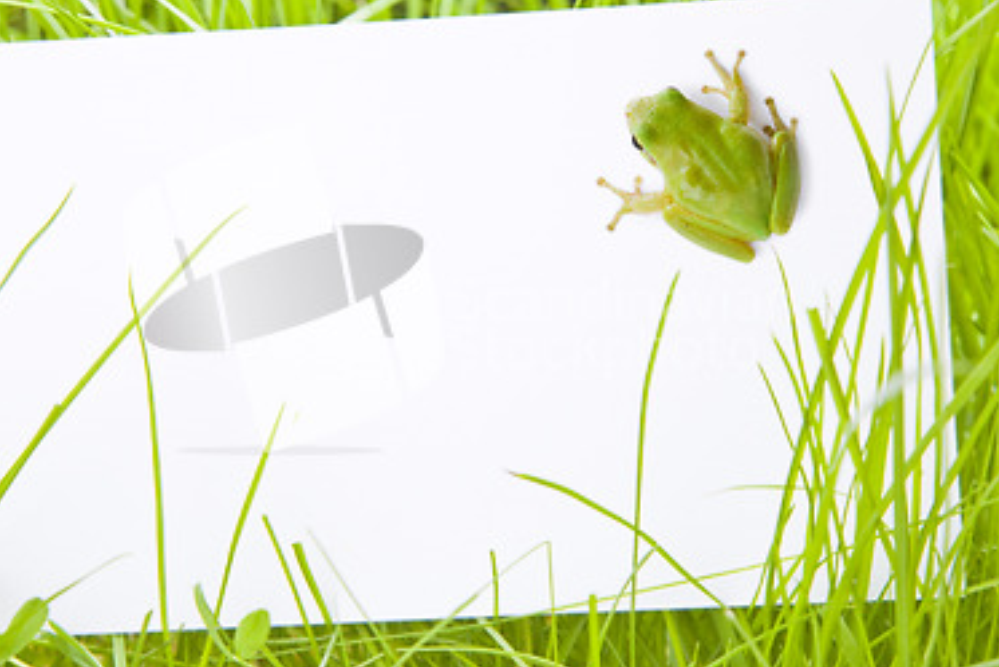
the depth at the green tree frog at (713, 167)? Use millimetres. 150 millimetres
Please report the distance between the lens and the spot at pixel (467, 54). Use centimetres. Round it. 15 centimetres
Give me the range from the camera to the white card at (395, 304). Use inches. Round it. 6 inches
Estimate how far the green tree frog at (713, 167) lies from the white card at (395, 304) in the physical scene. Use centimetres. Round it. 3 centimetres
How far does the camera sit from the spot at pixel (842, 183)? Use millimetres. 152 millimetres
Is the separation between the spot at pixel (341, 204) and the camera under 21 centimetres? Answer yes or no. yes
